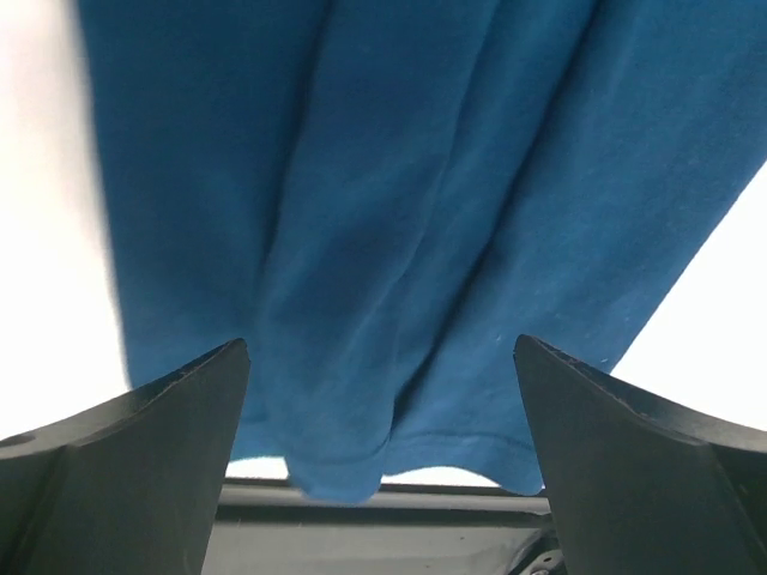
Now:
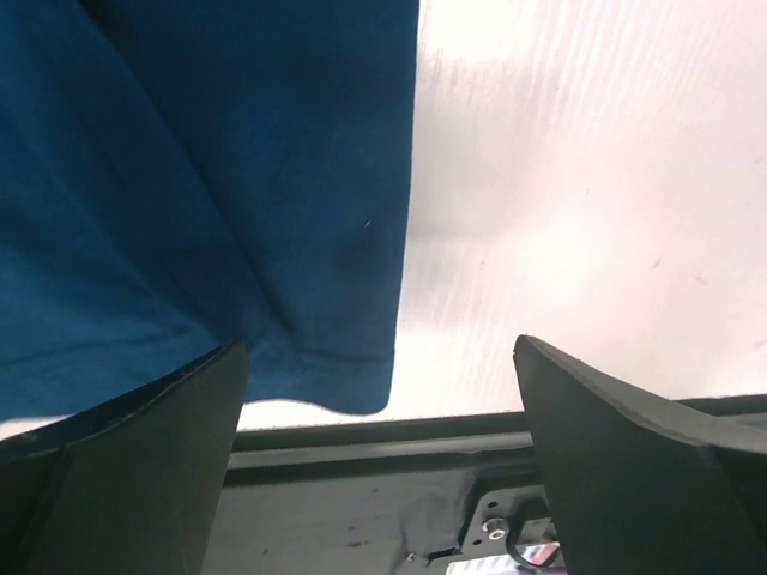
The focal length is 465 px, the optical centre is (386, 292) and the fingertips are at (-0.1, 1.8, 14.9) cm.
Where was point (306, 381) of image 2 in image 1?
[475, 455]
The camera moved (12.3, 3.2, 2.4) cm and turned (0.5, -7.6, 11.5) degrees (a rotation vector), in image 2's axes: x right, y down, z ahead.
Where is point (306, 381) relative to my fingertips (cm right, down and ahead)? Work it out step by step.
Match in image 1: (475, 455)
Lens distortion: small
Without the rotation = (475, 455) rotated by (-0.5, 7.6, -11.5) degrees = (574, 438)
Disparity in x = 574 − 306 = 268 px
Pixels from centre = 574 − 386 = 188 px
Depth = (focal length × move right − pixels from centre × move ahead) ÷ disparity = (465 × 12.3 − 188 × 2.4) ÷ 268 = (5719.5 − 451.2) ÷ 268 = 5268.3 ÷ 268 = 19.7 cm
Right of the camera = (x − centre x) × depth ÷ focal length = (306 − 386) × 19.7 ÷ 465 = -3.4 cm
Down from the camera = (y − centre y) × depth ÷ focal length = (381 − 292) × 19.7 ÷ 465 = 3.8 cm
From the fingertips = (right, down, depth) − fingertips = (-3.4, 3.8, 19.7) − (-0.1, 1.8, 14.9) = (-3.3, 2.0, 4.8) cm
Is that point where the fingertips would close? no
